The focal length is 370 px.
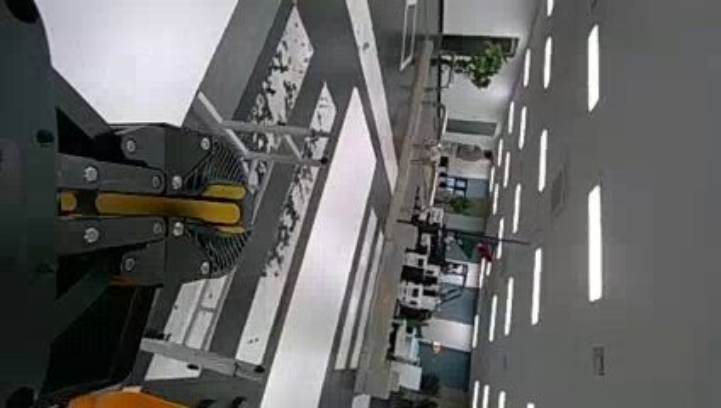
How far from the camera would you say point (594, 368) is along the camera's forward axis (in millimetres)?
3478

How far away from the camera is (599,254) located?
12.304 ft

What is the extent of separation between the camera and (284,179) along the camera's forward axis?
2.566 metres

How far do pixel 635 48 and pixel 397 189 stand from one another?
3980 mm

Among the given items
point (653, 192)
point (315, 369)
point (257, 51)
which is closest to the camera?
point (315, 369)

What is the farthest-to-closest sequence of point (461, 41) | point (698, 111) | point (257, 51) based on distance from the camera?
1. point (461, 41)
2. point (698, 111)
3. point (257, 51)

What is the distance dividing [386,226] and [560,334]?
307.2 centimetres

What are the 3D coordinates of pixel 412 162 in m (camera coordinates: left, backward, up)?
(-0.943, -7.592, 0.821)

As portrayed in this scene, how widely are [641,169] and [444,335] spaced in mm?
10342

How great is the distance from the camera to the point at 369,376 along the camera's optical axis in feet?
19.734

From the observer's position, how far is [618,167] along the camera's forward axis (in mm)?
3688

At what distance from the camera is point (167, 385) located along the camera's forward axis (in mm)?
1704

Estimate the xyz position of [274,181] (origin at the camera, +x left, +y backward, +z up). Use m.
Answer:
(0.600, -2.421, 0.139)

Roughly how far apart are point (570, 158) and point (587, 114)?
67.2 cm

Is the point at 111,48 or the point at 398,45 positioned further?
the point at 398,45

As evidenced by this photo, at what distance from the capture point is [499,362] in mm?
7844

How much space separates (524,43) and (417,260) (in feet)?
19.224

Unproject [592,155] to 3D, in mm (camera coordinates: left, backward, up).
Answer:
(-2724, -4420, 564)

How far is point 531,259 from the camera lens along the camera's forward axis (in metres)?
6.563

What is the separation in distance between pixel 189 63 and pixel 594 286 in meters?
4.191

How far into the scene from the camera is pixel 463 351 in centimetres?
1213.6

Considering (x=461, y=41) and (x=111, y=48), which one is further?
(x=461, y=41)
